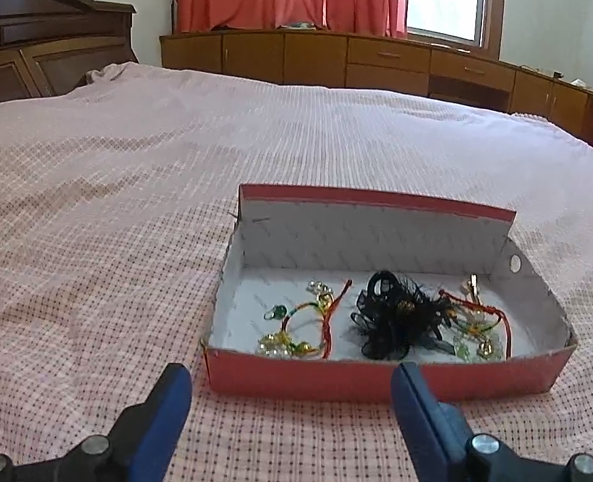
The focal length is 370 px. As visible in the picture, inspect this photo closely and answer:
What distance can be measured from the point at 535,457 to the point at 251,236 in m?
0.33

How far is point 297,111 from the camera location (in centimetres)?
94.5

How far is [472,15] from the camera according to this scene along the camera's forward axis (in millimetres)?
2137

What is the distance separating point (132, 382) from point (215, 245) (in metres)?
0.19

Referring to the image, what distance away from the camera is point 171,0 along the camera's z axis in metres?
1.94

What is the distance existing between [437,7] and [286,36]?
3.716 ft

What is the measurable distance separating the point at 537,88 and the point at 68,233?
2.60m

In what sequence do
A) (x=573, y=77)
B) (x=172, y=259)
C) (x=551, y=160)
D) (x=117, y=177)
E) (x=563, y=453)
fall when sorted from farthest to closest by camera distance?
(x=573, y=77)
(x=551, y=160)
(x=117, y=177)
(x=172, y=259)
(x=563, y=453)

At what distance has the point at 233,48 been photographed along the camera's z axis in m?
2.16

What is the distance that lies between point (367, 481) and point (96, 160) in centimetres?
61.4

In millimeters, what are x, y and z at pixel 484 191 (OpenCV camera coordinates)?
(322, -92, 586)

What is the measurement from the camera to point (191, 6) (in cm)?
210.4

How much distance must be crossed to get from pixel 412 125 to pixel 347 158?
0.38 m

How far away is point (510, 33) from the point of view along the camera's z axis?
2093 mm

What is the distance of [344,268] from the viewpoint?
38.9 cm

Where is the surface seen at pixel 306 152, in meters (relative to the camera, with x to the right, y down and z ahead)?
(0.020, -0.170, 0.700)

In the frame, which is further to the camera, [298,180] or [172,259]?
[298,180]

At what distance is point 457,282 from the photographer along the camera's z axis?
0.37m

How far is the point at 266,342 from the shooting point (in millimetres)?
281

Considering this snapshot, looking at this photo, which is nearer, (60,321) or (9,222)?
(60,321)

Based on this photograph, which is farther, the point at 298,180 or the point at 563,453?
the point at 298,180

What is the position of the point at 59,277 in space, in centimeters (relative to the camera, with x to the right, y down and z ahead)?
(-25.2, 3.2, 34.0)

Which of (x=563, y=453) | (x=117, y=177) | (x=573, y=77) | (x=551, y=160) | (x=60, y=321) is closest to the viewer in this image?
(x=563, y=453)
